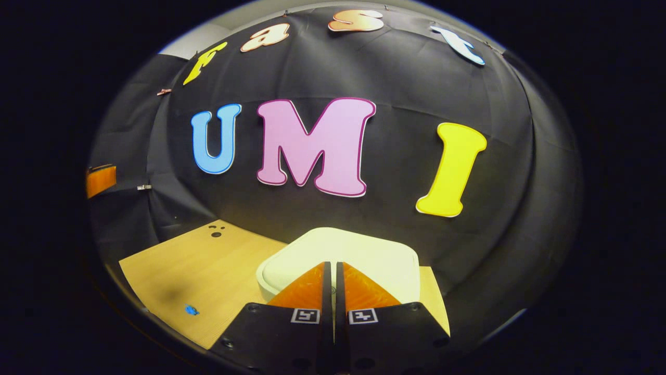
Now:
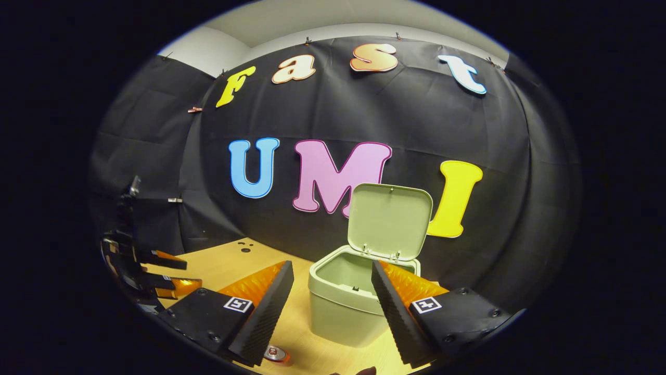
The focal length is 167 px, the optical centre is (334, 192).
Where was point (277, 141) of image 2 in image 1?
[238, 107]
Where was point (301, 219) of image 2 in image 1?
[269, 195]
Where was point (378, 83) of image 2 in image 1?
[359, 41]
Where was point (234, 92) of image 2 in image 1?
[201, 68]
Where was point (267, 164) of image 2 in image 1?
[228, 134]
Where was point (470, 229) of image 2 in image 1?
[469, 209]
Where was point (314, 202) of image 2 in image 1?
[280, 173]
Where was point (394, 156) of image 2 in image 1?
[378, 114]
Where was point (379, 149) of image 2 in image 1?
[359, 105]
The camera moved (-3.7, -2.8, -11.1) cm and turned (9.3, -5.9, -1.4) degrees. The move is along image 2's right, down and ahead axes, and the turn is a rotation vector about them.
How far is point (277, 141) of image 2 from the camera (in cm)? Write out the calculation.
In image 1: (238, 107)
Lens distortion: too large to triangulate
Depth: about 63.0 cm
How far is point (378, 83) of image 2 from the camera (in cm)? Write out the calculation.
In image 1: (359, 41)
Lens distortion: too large to triangulate
Depth: about 47.4 cm
